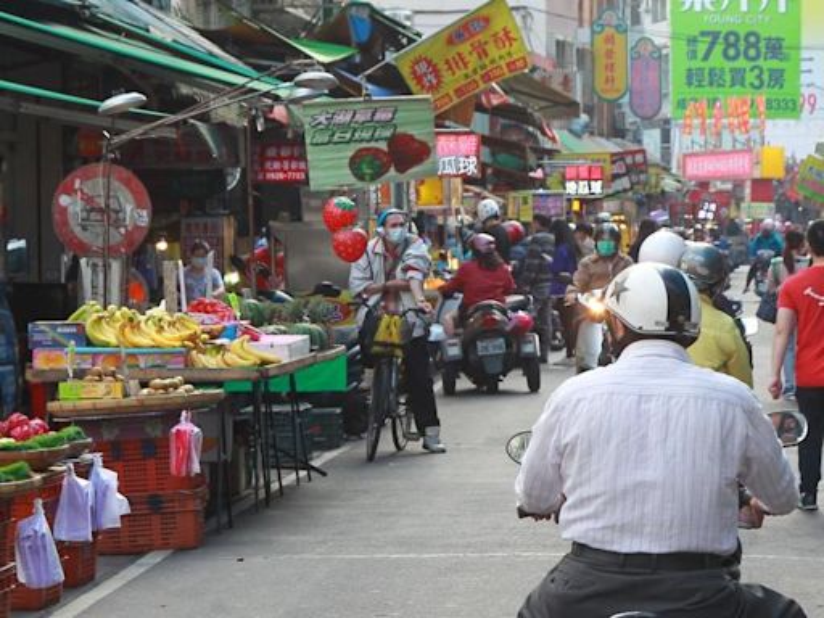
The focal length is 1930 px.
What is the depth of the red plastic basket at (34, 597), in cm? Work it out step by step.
Edges: (11, 596), (60, 599)
Actual size ≈ 23.4 cm
Size in the image = √((60 − 11)² + (599 − 596)²) = 49 px
Distance = focal length × actual size / size in the image = 1930 × 23.4 / 49 = 921.7 cm
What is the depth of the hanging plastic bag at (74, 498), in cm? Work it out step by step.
Edges: (72, 463), (72, 542)
Actual size ≈ 38.3 cm
Size in the image = 542 − 463 = 79 px
Distance = focal length × actual size / size in the image = 1930 × 38.3 / 79 = 935.7 cm
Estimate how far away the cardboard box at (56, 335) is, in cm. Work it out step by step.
Edges: (27, 335), (85, 332)
Actual size ≈ 35.2 cm
Size in the image = √((85 − 27)² + (335 − 332)²) = 58 px
Distance = focal length × actual size / size in the image = 1930 × 35.2 / 58 = 1171.3 cm
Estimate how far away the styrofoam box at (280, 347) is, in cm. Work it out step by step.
Edges: (251, 345), (310, 346)
Actual size ≈ 38.5 cm
Size in the image = √((310 − 251)² + (346 − 345)²) = 59 px
Distance = focal length × actual size / size in the image = 1930 × 38.5 / 59 = 1259.4 cm
